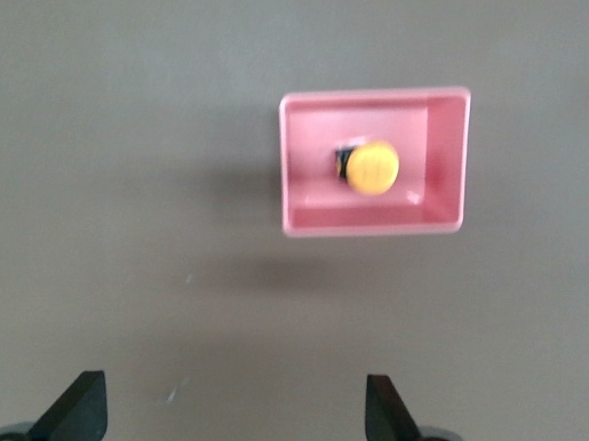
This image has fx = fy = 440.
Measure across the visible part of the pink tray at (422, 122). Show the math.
True span: about 11.4 cm
Opposite edges: (374, 90), (378, 233)
Span in the image = sqrt((378 - 374)^2 + (233 - 90)^2) = 143 px
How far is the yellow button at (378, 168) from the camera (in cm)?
32.4
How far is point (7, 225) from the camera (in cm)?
43.0
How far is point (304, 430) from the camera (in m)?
0.479
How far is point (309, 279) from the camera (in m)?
0.440
